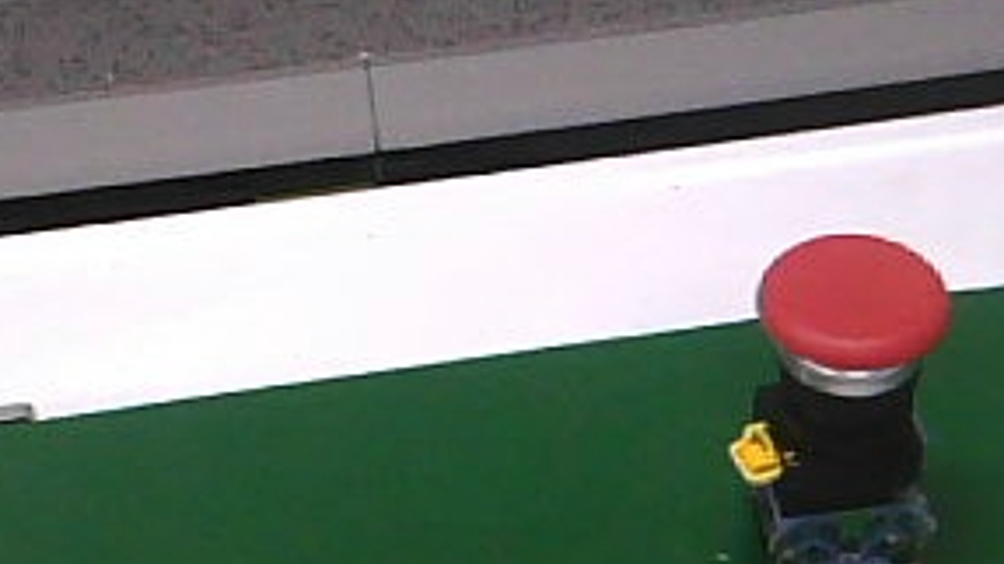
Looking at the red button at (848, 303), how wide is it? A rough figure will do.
Close to 4cm.
